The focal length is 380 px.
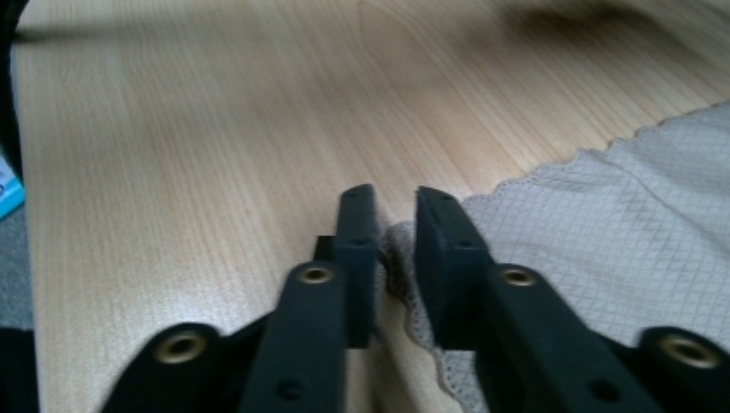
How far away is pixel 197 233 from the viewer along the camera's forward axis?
0.368ft

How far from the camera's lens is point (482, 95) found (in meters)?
0.15

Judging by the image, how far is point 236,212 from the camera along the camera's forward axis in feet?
0.38

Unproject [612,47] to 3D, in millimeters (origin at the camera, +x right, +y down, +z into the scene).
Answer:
(111, -71, 167)

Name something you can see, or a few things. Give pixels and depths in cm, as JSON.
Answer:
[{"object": "cloth", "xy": [620, 214], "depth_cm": 12.4}]

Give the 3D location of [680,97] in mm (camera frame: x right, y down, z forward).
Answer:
(131, -45, 153)

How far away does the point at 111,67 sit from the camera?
14.2cm

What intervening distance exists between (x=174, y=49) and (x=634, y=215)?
18.1 centimetres

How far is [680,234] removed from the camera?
121 millimetres

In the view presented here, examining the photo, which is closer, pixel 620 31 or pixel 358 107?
pixel 358 107

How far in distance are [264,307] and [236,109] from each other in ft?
0.24

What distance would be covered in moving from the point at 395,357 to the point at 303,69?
111mm

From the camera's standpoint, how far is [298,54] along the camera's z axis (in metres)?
0.15

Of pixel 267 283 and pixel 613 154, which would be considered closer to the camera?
pixel 267 283

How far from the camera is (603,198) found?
0.415 feet

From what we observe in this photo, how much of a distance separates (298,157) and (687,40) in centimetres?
18.8

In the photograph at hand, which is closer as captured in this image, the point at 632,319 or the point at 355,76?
the point at 632,319

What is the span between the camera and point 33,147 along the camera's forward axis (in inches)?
4.86
